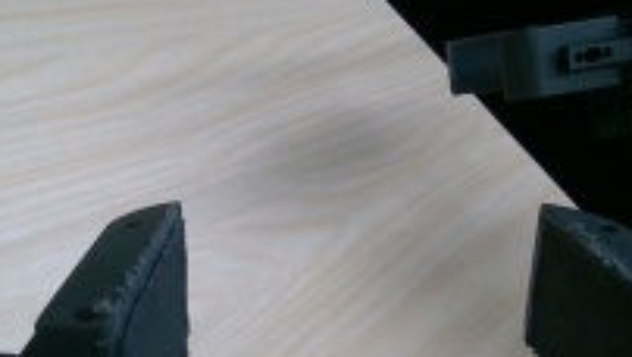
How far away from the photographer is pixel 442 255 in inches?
14.95

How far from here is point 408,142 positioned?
43.5 cm

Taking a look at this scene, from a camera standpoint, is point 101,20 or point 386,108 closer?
point 101,20

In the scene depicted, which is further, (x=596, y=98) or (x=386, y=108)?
(x=386, y=108)

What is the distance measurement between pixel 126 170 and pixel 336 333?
0.12 m

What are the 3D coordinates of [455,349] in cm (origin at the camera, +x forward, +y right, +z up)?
(33.7, 6.9, -8.5)

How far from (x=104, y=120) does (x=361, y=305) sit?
0.15 meters

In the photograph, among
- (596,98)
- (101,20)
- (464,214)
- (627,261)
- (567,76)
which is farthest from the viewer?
(464,214)

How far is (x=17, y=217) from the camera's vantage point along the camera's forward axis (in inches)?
10.16

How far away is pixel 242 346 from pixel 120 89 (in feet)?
0.47

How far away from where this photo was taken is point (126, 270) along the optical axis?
0.255ft

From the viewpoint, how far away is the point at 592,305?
85 mm

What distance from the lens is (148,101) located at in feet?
1.10

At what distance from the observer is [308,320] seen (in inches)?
11.80

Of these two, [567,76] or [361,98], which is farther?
[361,98]

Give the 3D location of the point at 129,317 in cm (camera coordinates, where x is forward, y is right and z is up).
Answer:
(7.4, -2.1, -1.5)

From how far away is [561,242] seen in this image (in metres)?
0.09

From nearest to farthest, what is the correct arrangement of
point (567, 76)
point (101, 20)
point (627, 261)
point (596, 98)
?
point (627, 261)
point (567, 76)
point (596, 98)
point (101, 20)

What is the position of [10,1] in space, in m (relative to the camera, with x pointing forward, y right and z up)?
(0.332, -0.149, 0.086)

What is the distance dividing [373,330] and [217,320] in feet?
0.26

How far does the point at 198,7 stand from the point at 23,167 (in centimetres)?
17.5

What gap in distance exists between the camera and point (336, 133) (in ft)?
1.31
